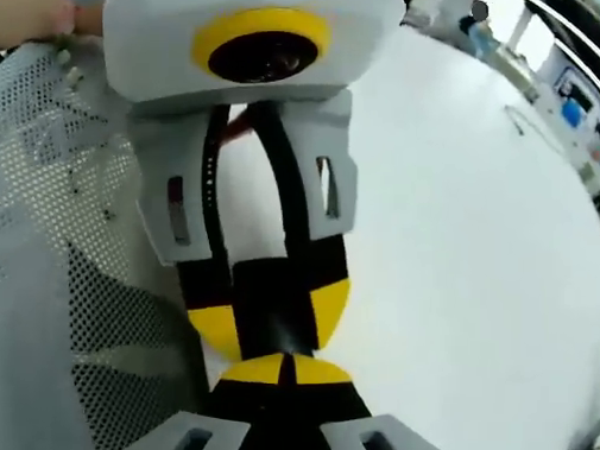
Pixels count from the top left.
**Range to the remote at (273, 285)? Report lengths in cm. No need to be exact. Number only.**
13

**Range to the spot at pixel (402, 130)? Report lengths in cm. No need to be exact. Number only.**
26

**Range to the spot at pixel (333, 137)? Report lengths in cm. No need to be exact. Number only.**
10

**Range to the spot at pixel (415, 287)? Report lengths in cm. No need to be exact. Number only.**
17

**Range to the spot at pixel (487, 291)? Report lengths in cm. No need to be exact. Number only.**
18

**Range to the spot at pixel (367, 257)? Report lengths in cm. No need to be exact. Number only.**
18

